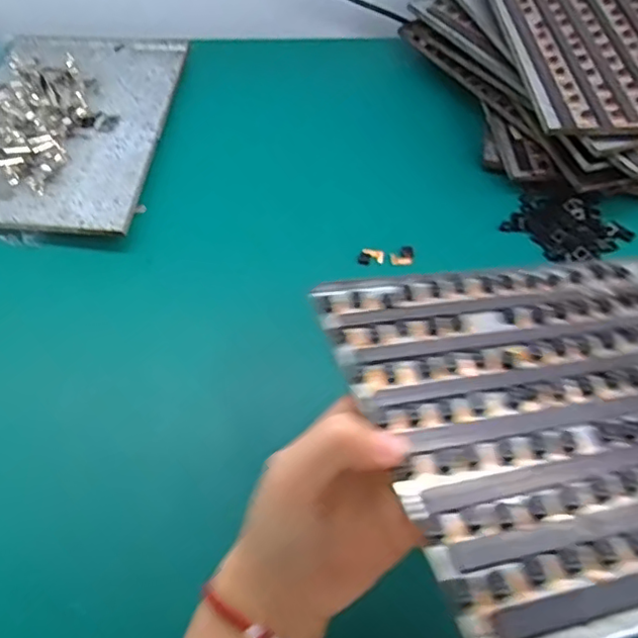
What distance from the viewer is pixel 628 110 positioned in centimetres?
48.0

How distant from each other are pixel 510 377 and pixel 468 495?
72 mm

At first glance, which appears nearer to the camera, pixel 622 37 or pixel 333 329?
pixel 333 329

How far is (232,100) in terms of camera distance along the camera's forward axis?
21.53 inches

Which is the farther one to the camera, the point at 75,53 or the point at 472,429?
the point at 75,53

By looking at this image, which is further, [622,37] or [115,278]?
[622,37]

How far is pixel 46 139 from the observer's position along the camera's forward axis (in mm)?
481

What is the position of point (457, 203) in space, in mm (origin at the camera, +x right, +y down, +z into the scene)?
(111, -97, 522)

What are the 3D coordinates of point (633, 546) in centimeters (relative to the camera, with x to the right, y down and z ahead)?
(11.9, 8.7, 25.7)

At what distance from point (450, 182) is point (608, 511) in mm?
327

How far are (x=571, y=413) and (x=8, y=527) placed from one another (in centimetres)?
33.3

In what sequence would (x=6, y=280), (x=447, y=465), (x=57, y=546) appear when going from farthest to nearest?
(x=6, y=280), (x=57, y=546), (x=447, y=465)

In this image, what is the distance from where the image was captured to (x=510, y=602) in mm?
228

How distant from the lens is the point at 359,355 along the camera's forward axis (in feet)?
0.957

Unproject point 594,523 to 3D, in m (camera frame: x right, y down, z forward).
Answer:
(0.106, 0.080, 0.259)

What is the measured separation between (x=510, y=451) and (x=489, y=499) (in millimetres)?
28

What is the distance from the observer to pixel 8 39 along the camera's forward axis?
1.880 ft

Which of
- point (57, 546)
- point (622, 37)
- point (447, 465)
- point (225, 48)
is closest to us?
point (447, 465)

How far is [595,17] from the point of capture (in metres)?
0.540

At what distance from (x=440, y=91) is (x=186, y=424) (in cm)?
37.9

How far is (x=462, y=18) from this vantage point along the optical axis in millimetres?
547

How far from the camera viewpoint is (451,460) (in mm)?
263

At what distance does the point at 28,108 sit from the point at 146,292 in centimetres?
21.1
